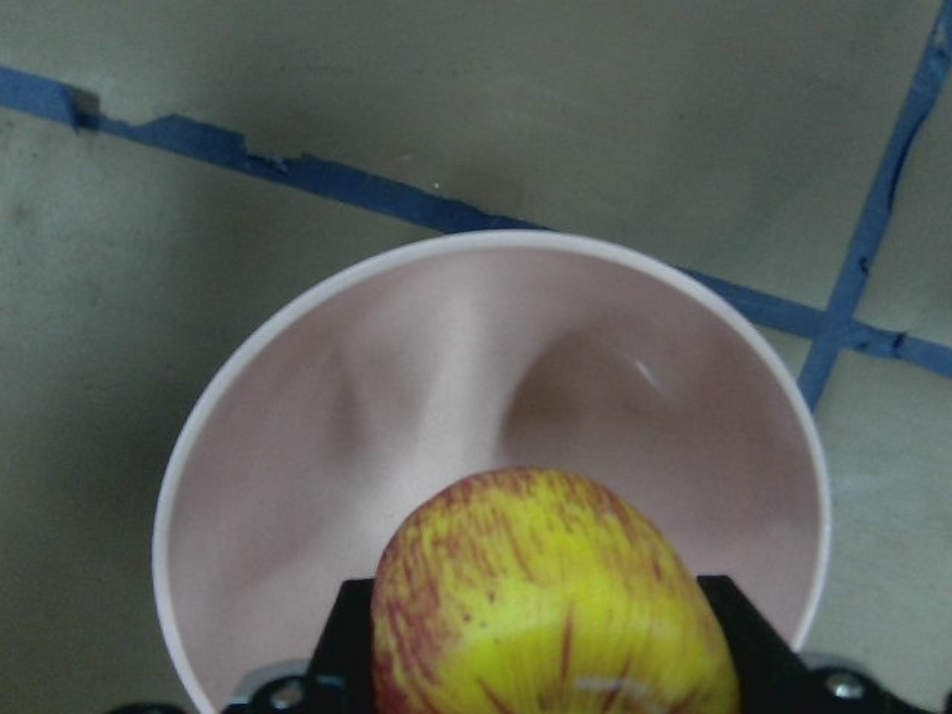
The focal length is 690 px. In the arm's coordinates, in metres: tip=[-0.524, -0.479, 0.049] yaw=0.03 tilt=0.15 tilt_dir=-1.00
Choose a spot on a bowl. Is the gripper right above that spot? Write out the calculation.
Bowl: at (451, 357)
Where the gripper would land: (507, 507)
Offset right in the picture ≈ -0.017 m
Offset up in the picture ≈ 0.049 m
Picture right, in the arm's axes = (cos(yaw), sin(yaw)) = (cos(0.03), sin(0.03)) = (1.000, 0.030)
Picture up, in the arm's axes = (-sin(yaw), cos(yaw)) = (-0.030, 1.000)
Move = offset right × picture right + offset up × picture up = -0.017 × (1.000, 0.030) + 0.049 × (-0.030, 1.000) = (-0.018, 0.048) m
Goal = tip + move = (-0.524, -0.479) + (-0.018, 0.048) = (-0.542, -0.431) m
Length of the move = √((-0.018)² + 0.048²) = 0.051 m
Lined up (within 0.02 m)? 0.051 ≥ 0.02, so no
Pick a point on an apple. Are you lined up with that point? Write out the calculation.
Apple: at (530, 595)
Where the gripper would land: (507, 507)
Offset right in the picture ≈ -0.004 m
Offset up in the picture ≈ 0.018 m, ignoring height (the point only appears below the landing spot because of the viewpoint)
Picture right, in the arm's axes = (cos(yaw), sin(yaw)) = (cos(0.03), sin(0.03)) = (1.000, 0.030)
Picture up, in the arm's axes = (-sin(yaw), cos(yaw)) = (-0.030, 1.000)
Move = offset right × picture right + offset up × picture up = -0.004 × (1.000, 0.030) + 0.018 × (-0.030, 1.000) = (-0.005, 0.018) m
Goal = tip + move = (-0.524, -0.479) + (-0.005, 0.018) = (-0.529, -0.461) m
Length of the move = √((-0.005)² + 0.018²) = 0.019 m
Lined up (within 0.02 m)? 0.019 < 0.02, so yes
